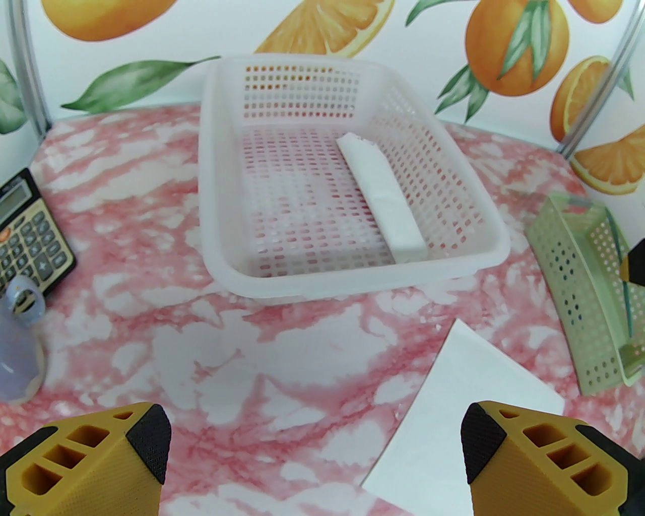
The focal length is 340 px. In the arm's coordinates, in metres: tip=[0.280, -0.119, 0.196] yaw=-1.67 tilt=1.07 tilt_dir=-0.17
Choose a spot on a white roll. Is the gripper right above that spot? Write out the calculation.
White roll: at (368, 164)
Going straight down, the gripper lands at: (267, 445)
Error right in the image ≈ 0.107 m
Error up in the image ≈ 0.308 m
Image right, in the arm's axes = (cos(yaw), sin(yaw)) = (cos(-1.67), sin(-1.67)) = (-0.099, -0.995)
Image up, in the arm's axes = (-sin(yaw), cos(yaw)) = (0.995, -0.099)
Move = error right × image right + error up × image up = 0.107 × (-0.099, -0.995) + 0.308 × (0.995, -0.099) = (0.296, -0.137) m
Goal = tip + move = (0.280, -0.119) + (0.296, -0.137) = (0.576, -0.256) m
Length of the move = √(0.296² + (-0.137)²) = 0.326 m
Lined up (within 0.02 m)? 0.326 ≥ 0.02, so no
